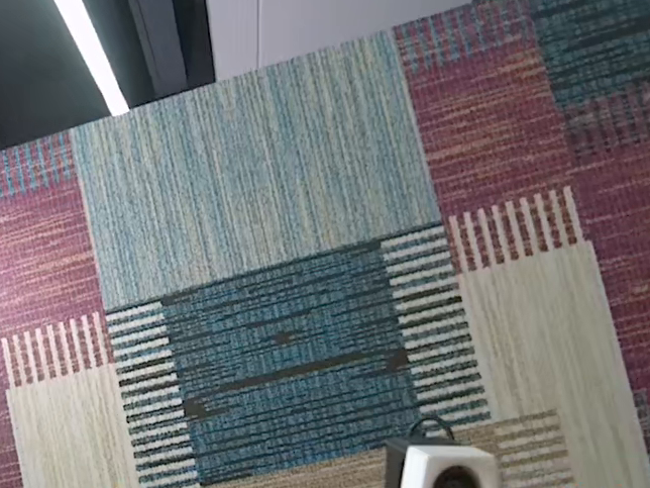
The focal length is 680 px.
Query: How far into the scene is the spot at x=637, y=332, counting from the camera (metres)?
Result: 0.846 m.
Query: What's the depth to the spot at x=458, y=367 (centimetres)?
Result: 81.7 cm.
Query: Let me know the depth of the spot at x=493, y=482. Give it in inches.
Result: 12.2 in.
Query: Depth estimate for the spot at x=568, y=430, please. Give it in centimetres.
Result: 81.9 cm.
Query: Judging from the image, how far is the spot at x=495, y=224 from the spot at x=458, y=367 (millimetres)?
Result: 152 mm.
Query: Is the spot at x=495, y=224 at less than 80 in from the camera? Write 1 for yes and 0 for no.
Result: 1
